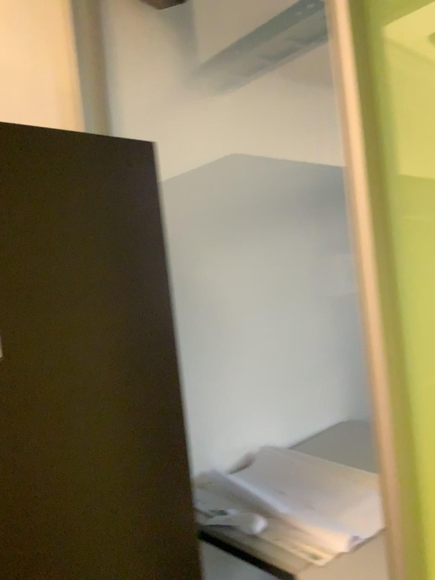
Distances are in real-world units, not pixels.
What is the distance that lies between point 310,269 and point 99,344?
1.60 m

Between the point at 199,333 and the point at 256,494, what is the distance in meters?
0.62

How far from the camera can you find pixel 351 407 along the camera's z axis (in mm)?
2387

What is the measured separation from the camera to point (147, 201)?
109cm

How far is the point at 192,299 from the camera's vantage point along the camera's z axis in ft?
6.25

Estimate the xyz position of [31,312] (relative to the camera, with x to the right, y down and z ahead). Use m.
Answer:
(-0.35, 0.06, 0.92)

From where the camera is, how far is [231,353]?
2027 mm

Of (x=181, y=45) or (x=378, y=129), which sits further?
(x=181, y=45)

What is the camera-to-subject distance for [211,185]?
2.01 metres

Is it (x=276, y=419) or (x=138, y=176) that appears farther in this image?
(x=276, y=419)

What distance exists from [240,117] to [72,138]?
1296 mm

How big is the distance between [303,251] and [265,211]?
326mm

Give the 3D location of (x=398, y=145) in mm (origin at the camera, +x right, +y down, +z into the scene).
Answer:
(333, -253, 879)

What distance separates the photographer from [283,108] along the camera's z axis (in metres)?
2.29

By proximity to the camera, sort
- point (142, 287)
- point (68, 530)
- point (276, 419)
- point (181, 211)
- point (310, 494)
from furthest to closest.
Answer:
point (276, 419) → point (181, 211) → point (310, 494) → point (142, 287) → point (68, 530)

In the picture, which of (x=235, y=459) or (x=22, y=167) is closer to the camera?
(x=22, y=167)

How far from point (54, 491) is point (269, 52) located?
6.82 feet

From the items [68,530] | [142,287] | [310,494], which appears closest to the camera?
[68,530]

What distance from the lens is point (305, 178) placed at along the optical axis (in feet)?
7.93

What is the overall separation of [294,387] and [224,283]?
0.65 m

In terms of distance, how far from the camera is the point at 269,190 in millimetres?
2244

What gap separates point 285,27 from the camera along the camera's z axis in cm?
229

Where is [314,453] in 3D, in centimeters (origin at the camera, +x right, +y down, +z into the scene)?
(43, 74, 209)
